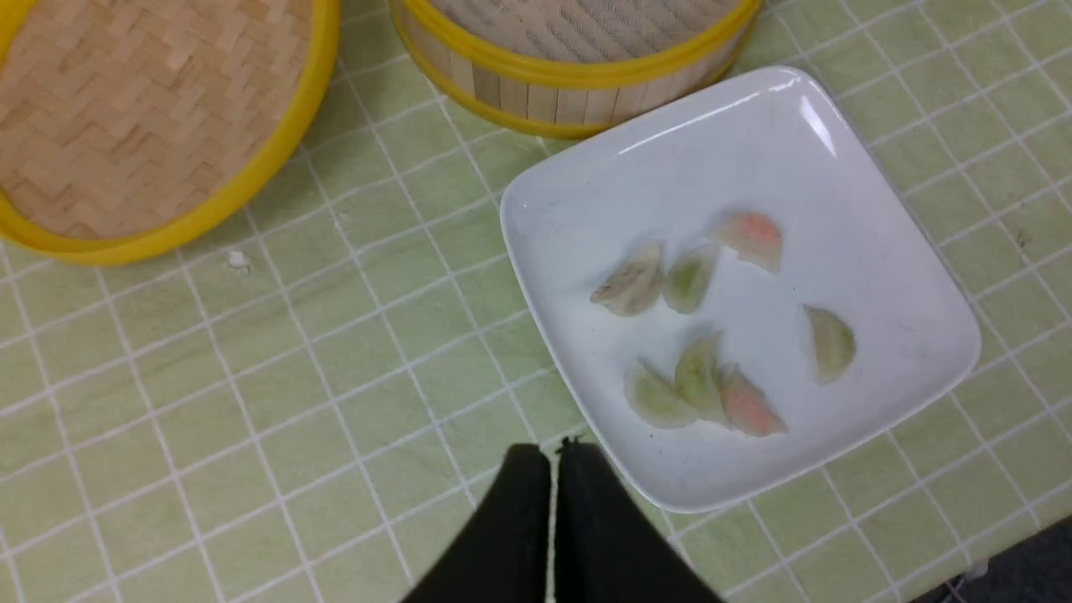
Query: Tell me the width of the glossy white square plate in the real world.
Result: About 23.8 cm.
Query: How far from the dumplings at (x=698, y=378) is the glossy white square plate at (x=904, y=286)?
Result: About 14.4 cm.
